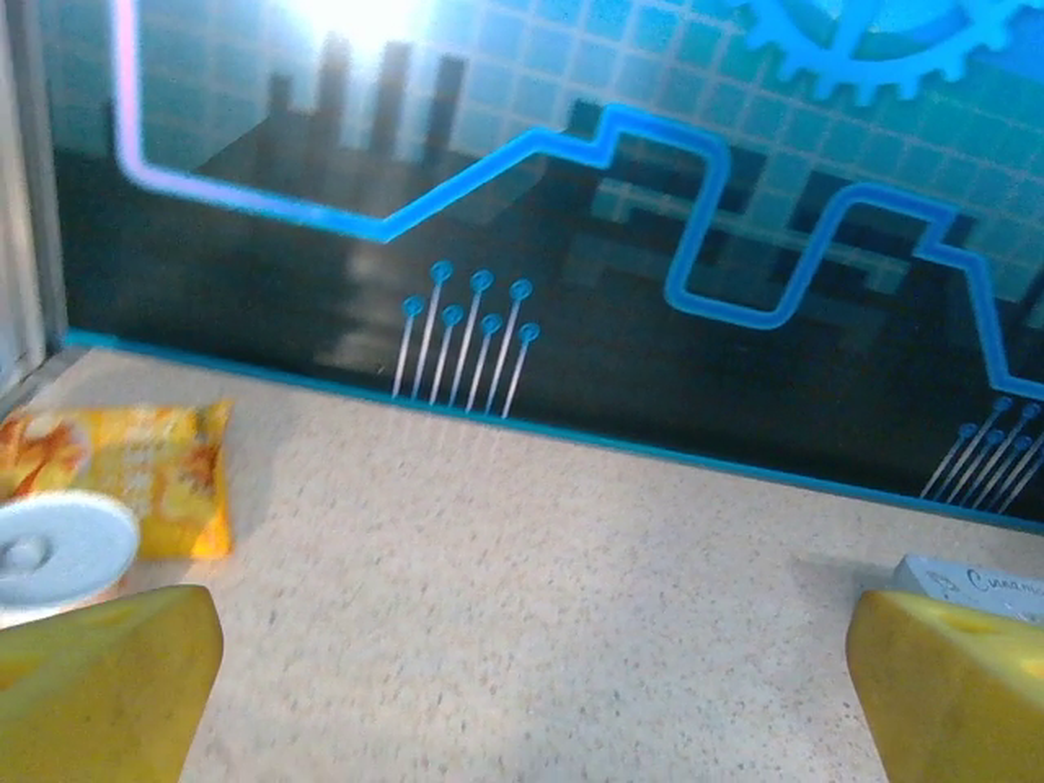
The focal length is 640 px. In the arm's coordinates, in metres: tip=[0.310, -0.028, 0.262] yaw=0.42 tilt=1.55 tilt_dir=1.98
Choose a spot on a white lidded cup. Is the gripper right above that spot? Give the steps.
White lidded cup: at (57, 550)
Where the gripper would land: below the image
Gap right in the image ≈ -0.180 m
Gap up in the image ≈ 0.159 m
Image right, in the arm's axes = (cos(yaw), sin(yaw)) = (cos(0.42), sin(0.42)) = (0.913, 0.408)
Image up, in the arm's axes = (-sin(yaw), cos(yaw)) = (-0.408, 0.913)
Move = gap right × image right + gap up × image up = -0.180 × (0.913, 0.408) + 0.159 × (-0.408, 0.913) = (-0.229, 0.072) m
New position = tip + move = (0.310, -0.028) + (-0.229, 0.072) = (0.081, 0.044) m
Length of the move = √((-0.229)² + 0.072²) = 0.240 m
Lined up (within 0.02 m)? 0.240 ≥ 0.02, so no
